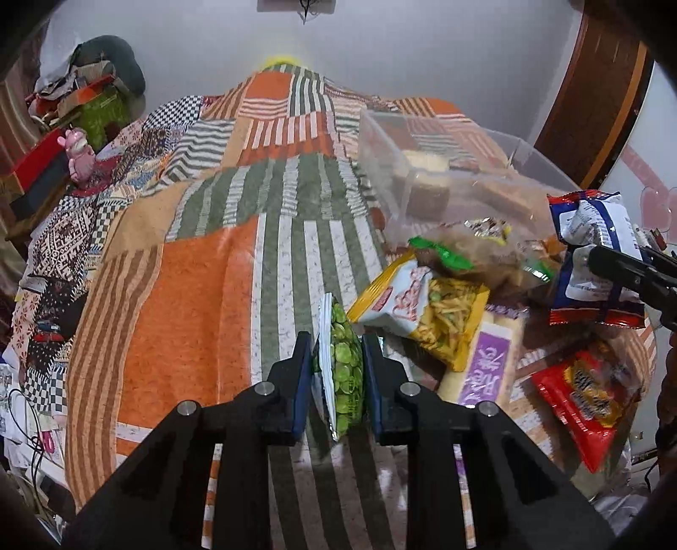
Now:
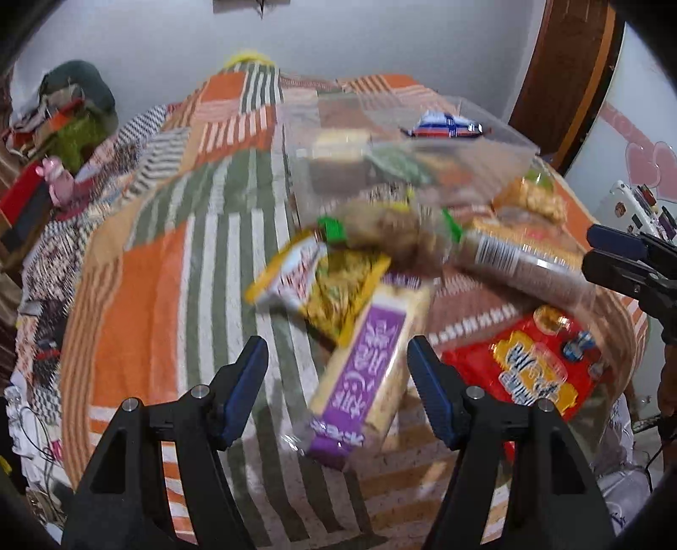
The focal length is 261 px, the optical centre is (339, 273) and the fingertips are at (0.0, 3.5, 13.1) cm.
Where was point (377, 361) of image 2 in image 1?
[491, 384]
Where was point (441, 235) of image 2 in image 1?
[532, 271]
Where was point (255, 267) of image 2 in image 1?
[341, 282]
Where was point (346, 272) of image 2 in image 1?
[457, 299]
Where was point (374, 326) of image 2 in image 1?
[485, 352]
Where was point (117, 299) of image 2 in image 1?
[155, 293]
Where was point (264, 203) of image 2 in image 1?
[341, 213]
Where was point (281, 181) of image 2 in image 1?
[355, 194]
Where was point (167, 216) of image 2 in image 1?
[224, 209]
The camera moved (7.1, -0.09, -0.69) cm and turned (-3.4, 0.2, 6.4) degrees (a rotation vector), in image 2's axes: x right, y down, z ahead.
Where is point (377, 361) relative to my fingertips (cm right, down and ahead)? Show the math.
Match in image 1: (491, 384)
Lens distortion: too large to triangulate
Depth ≈ 12.9 cm
Right of the camera ≈ 2.0 cm
Down from the camera ≈ 4.6 cm
Offset = (right, down, depth) − fingertips = (2.0, 4.6, 12.9) − (0.0, 3.5, 13.1) = (2.0, 1.1, -0.2) cm
Is that point where the fingertips would close? maybe
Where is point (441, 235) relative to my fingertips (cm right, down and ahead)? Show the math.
Match in image 1: (532, 271)
Lens distortion: too large to triangulate
Depth ≈ 15.4 cm
Right of the camera ≈ 6.4 cm
Down from the camera ≈ -2.4 cm
Offset = (right, down, depth) − fingertips = (6.4, -2.4, 15.4) − (0.0, 3.5, 13.1) = (6.4, -5.9, 2.3) cm
Is that point where the fingertips would close? no
